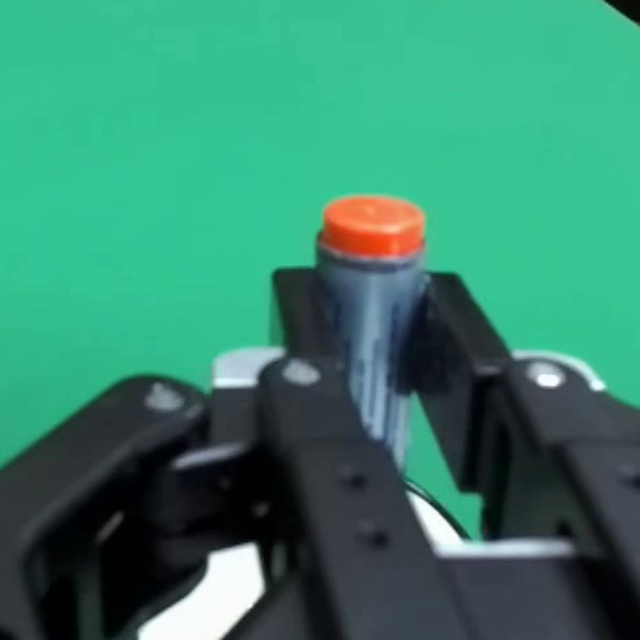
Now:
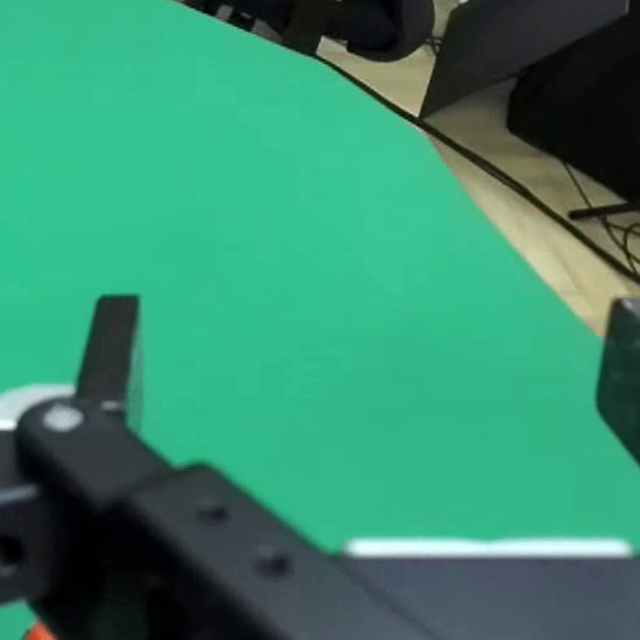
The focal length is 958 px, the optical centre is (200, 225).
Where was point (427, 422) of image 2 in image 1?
[606, 205]
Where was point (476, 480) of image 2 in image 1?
out of view
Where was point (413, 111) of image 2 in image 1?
out of view
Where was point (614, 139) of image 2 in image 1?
out of view
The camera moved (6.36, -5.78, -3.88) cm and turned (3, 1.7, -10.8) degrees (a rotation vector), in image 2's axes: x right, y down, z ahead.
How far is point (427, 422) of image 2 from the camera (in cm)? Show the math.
In image 1: (606, 205)
Lens distortion: small
Without the rotation = (606, 205) rotated by (-3, -1.7, 10.8) degrees = (566, 328)
Disparity in x = 566 - 427 = 139 px
Pixels from centre = 566 - 200 = 366 px
Depth = (focal length * move right - pixels from centre * move ahead) / disparity = (958 * 6.36 - 366 * (-3.88)) / 139 = (6092.88 - (-1420.08)) / 139 = 7512.96 / 139 = 54.1 cm
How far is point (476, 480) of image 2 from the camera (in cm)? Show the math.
In image 1: out of view, so can't triangulate
Depth ~ 53.0 cm
